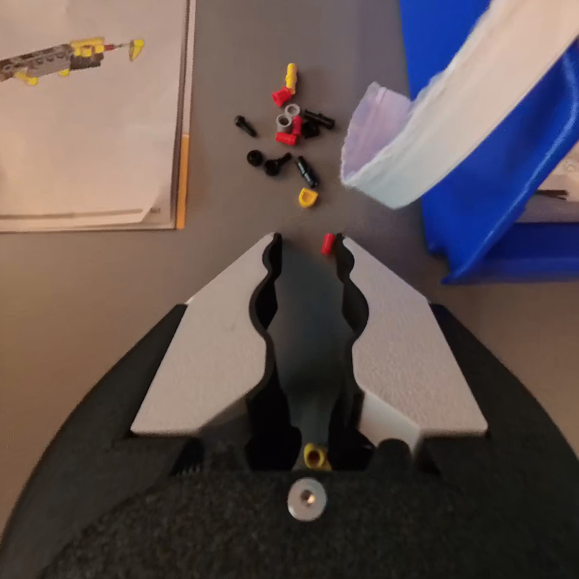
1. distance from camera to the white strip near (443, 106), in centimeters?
6.2
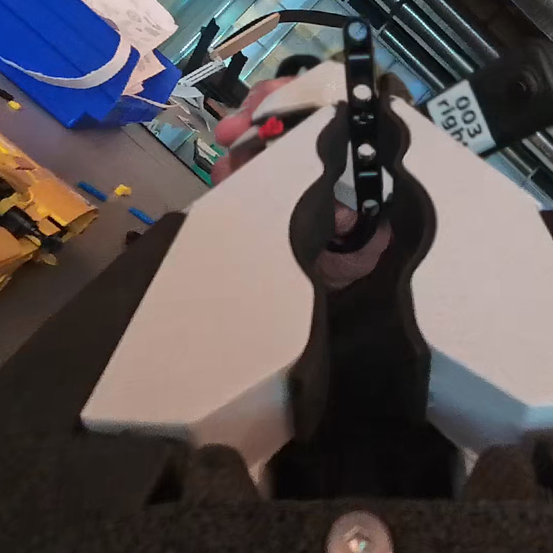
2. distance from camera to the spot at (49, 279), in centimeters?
33.3
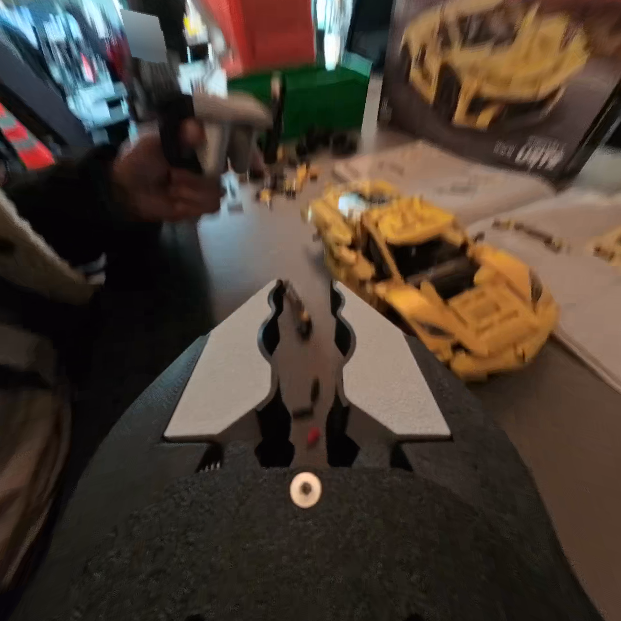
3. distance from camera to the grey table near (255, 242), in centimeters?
34.5
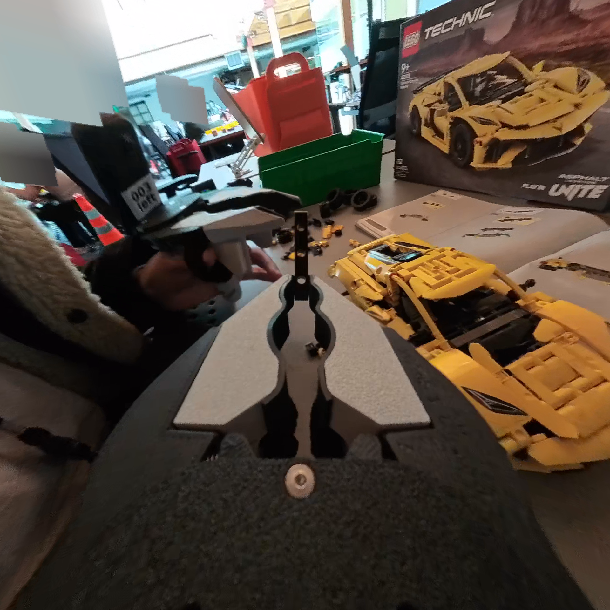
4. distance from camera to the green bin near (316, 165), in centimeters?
55.9
